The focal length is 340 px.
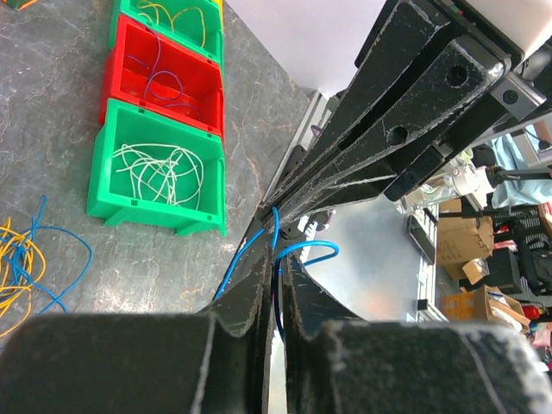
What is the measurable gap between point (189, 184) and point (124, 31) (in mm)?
202

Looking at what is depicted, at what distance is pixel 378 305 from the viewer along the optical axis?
28.20 inches

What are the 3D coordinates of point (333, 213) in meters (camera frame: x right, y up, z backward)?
(0.107, -0.012, -0.699)

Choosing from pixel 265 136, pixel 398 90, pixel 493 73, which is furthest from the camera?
pixel 265 136

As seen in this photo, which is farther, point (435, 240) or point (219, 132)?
point (435, 240)

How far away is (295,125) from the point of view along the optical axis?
713 millimetres

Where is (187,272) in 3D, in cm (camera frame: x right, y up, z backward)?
(-12.4, -8.6, -44.5)

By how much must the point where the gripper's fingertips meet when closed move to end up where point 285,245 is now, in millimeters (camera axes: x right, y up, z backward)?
(9, -44, -427)

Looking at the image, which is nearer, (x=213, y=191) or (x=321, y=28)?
(x=213, y=191)

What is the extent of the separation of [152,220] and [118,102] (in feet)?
0.45

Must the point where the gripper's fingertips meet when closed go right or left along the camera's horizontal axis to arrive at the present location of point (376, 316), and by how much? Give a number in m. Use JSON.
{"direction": "right", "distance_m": 0.023}

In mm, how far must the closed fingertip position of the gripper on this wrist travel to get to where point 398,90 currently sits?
91

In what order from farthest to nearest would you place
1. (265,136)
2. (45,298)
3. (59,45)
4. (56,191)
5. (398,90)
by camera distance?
(265,136) → (59,45) → (56,191) → (45,298) → (398,90)

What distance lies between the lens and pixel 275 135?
65.7cm

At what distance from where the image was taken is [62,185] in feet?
1.22

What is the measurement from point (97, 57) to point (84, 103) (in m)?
0.08

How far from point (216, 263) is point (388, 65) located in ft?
1.27

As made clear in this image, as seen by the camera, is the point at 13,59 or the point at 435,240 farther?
the point at 435,240

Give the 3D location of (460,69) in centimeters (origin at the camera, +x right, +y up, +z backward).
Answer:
(7.1, 5.5, -13.2)

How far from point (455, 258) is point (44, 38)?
10.259 feet

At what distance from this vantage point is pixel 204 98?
534mm

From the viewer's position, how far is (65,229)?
14.25 inches

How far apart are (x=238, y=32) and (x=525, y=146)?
0.77 m

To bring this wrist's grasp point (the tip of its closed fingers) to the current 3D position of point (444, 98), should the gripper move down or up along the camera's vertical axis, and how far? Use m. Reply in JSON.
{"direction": "up", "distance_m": 0.064}

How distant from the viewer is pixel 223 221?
0.47 m

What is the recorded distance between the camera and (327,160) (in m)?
0.17

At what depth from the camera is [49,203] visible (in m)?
0.36
